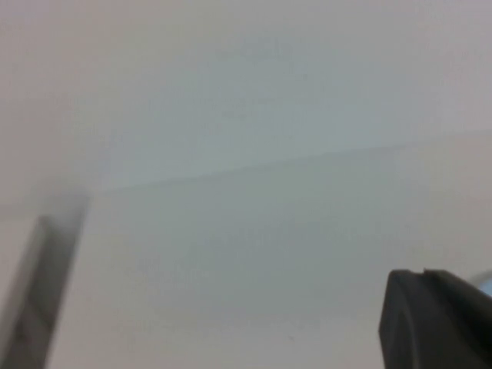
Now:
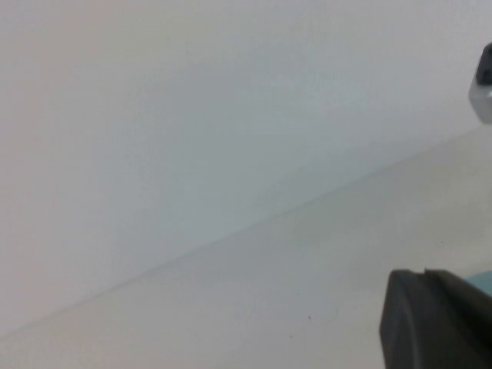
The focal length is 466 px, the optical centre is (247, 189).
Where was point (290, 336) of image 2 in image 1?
[393, 256]
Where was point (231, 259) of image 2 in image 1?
[345, 169]
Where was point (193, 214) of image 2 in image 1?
[318, 118]
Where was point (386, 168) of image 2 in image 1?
out of view
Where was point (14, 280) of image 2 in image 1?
[148, 142]
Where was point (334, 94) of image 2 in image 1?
out of view
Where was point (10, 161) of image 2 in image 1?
[167, 31]
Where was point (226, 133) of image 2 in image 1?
[376, 41]
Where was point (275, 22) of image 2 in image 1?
out of view
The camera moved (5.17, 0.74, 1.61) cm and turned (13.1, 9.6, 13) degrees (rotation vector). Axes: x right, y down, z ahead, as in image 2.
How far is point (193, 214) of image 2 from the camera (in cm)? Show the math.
Same point in image 1: (318, 118)
Lens distortion: small
Corrected for the turn = (318, 118) rotated by (-13.1, -9.6, -13) degrees = (234, 220)
Shift in x = 234 - 193 = 41 px
Pixels from centre = 234 - 247 = -13 px
Depth = (focal length × move right - pixels from centre × move ahead) / shift = (466 × 5.17 - (-13) × 1.61) / 41 = (2409.22 - (-20.93)) / 41 = 2430.15 / 41 = 59.3 cm
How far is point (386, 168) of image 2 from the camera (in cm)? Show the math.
Same point in image 1: out of view, so can't triangulate
Depth ≈ 68.3 cm
